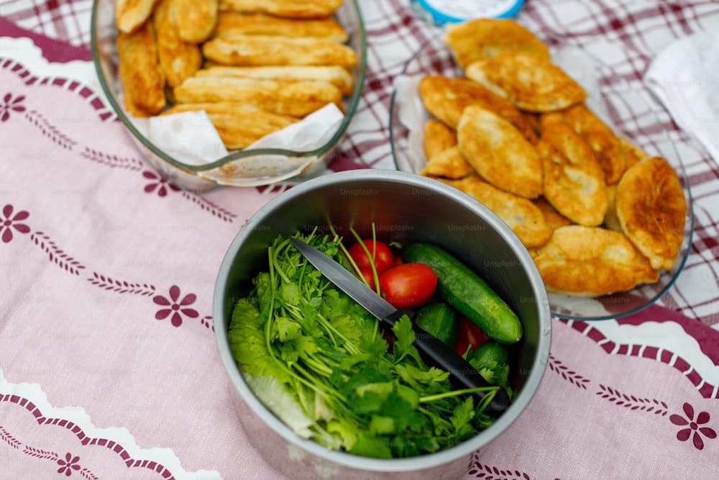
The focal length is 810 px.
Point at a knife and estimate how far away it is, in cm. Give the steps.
Pixel: (389, 319)
Endpoints: (292, 237), (505, 408)
Size in pixels = √((505 − 292)² + (408 − 237)²) = 273 px
Physical size ≈ 18.5 cm
Depth = focal length × physical size ÷ size in pixels = 810 × 18.5 ÷ 273 = 54.9 cm
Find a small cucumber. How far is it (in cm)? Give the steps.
Pixel: (468, 292)
Endpoints: (408, 243), (520, 338)
Size in pixels = √((520 − 408)² + (338 − 243)²) = 147 px
Physical size ≈ 10.7 cm
Depth = focal length × physical size ÷ size in pixels = 810 × 10.7 ÷ 147 = 59.0 cm
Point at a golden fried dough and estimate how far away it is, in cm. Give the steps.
Pixel: (261, 93)
Endpoints: (175, 89), (340, 98)
Size in pixels = √((340 − 175)² + (98 − 89)²) = 165 px
Physical size ≈ 14.4 cm
Depth = focal length × physical size ÷ size in pixels = 810 × 14.4 ÷ 165 = 70.7 cm
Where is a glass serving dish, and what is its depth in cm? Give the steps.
Pixel: (605, 103)
Endpoints: (415, 55), (691, 239)
Size in pixels = √((691 − 415)² + (239 − 55)²) = 332 px
Physical size ≈ 31.0 cm
Depth = focal length × physical size ÷ size in pixels = 810 × 31.0 ÷ 332 = 75.6 cm
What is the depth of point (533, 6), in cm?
88.1
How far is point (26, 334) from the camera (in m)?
0.623
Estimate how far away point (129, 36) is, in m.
0.725
